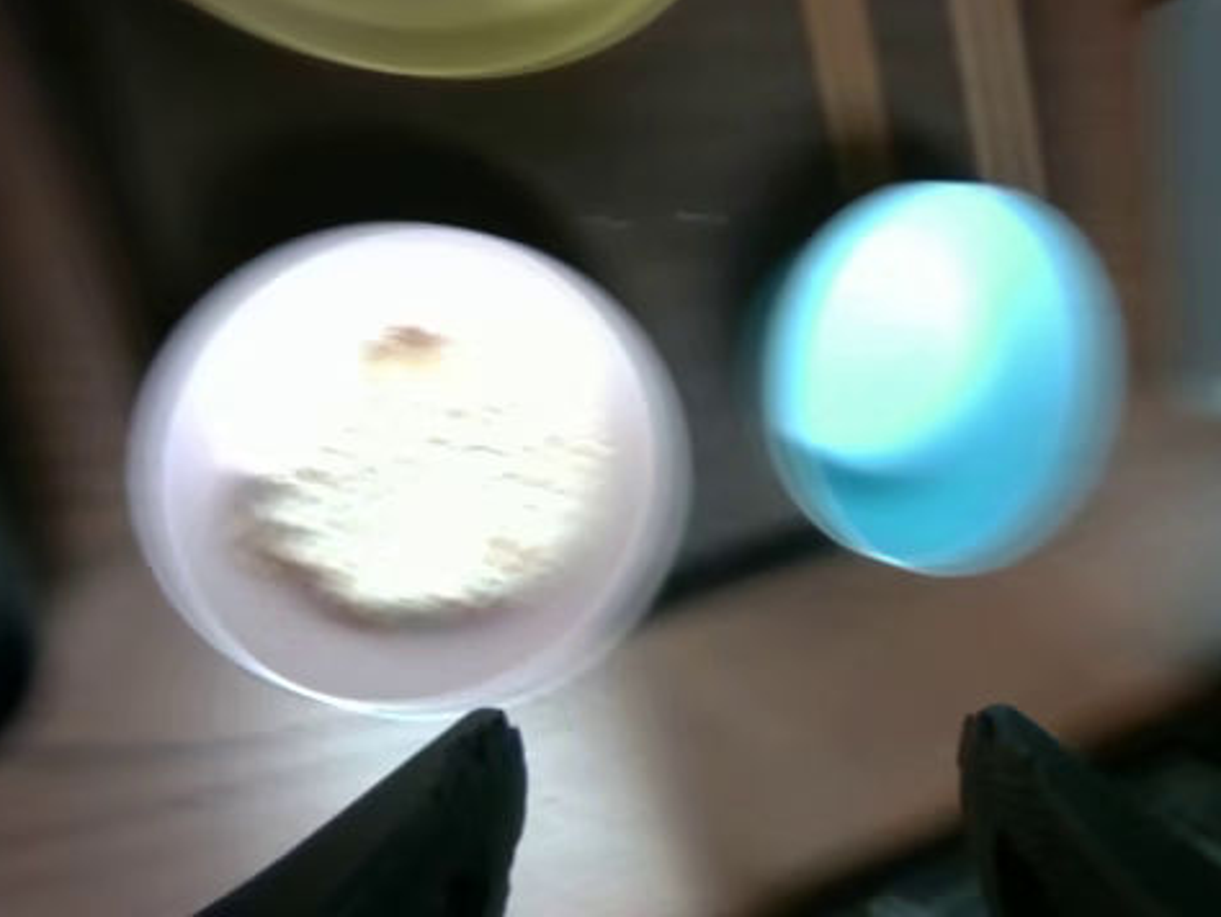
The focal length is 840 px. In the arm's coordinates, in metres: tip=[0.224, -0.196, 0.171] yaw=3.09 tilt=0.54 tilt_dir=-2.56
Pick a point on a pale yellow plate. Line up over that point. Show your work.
Pale yellow plate: at (423, 32)
Where the gripper would land: (478, 487)
Gap right in the picture ≈ -0.011 m
Gap up in the picture ≈ 0.125 m
Picture right, in the arm's axes = (cos(yaw), sin(yaw)) = (cos(3.09), sin(3.09)) = (-0.999, 0.052)
Picture up, in the arm's axes = (-sin(yaw), cos(yaw)) = (-0.052, -0.999)
Move = gap right × picture right + gap up × picture up = -0.011 × (-0.999, 0.052) + 0.125 × (-0.052, -0.999) = (0.004, -0.125) m
New position = tip + move = (0.224, -0.196) + (0.004, -0.125) = (0.228, -0.321) m
Length of the move = √(0.004² + (-0.125)²) = 0.125 m
Lined up already (within 0.02 m)? 0.125 ≥ 0.02, so no
